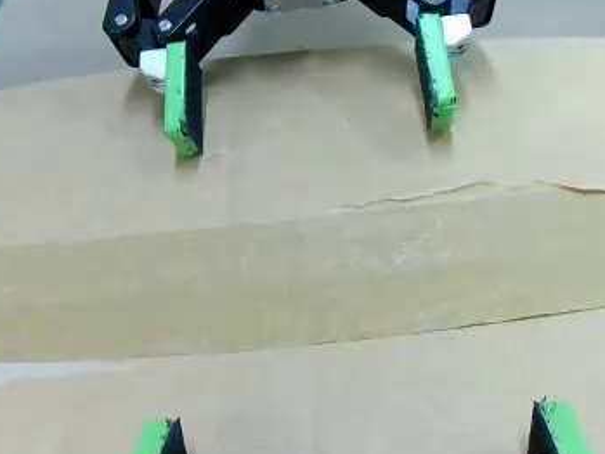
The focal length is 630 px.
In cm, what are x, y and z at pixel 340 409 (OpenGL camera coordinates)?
(1.0, -4.7, -15.8)

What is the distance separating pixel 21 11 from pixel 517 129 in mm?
509

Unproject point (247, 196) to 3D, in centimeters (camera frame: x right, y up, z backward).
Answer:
(-1.9, 1.0, -21.4)

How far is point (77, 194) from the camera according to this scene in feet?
0.733

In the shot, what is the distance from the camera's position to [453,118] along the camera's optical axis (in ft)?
0.765

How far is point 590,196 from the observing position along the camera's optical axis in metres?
0.200

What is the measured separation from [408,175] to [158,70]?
3.88 inches

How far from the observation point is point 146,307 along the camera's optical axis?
18.6 cm

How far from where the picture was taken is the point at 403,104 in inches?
9.50

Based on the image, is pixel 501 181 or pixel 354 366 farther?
pixel 501 181

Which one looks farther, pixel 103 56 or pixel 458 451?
pixel 103 56

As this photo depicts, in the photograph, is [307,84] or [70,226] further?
[307,84]

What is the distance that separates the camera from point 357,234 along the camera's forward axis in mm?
198

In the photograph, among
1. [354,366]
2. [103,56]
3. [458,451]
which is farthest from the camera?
[103,56]

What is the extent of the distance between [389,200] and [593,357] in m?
0.084

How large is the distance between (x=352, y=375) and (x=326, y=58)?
0.154m

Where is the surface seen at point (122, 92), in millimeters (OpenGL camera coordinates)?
(-79, 59, -265)

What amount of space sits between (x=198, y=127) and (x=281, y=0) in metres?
0.061

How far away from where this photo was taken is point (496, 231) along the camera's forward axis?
194 millimetres

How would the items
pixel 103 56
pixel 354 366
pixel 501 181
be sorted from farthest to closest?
pixel 103 56
pixel 501 181
pixel 354 366

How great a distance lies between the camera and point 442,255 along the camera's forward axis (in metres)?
0.190

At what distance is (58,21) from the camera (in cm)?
52.3

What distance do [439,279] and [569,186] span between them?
0.063 meters
